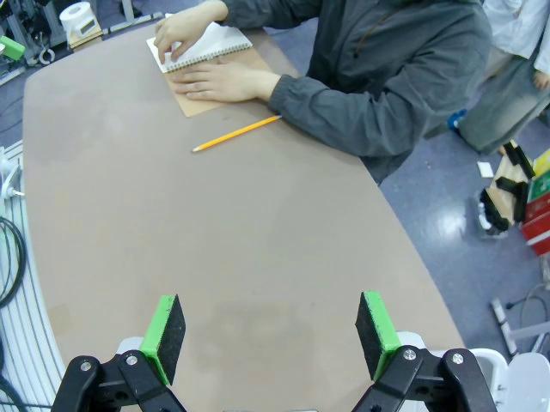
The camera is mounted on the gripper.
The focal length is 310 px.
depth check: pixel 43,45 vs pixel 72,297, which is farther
Pixel 43,45
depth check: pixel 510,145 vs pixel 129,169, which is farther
Pixel 510,145
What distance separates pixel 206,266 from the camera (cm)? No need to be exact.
44 centimeters
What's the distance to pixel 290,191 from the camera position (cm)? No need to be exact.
51 centimeters
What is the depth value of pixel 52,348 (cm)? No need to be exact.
47 centimeters
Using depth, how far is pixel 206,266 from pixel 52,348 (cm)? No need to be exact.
40 centimeters
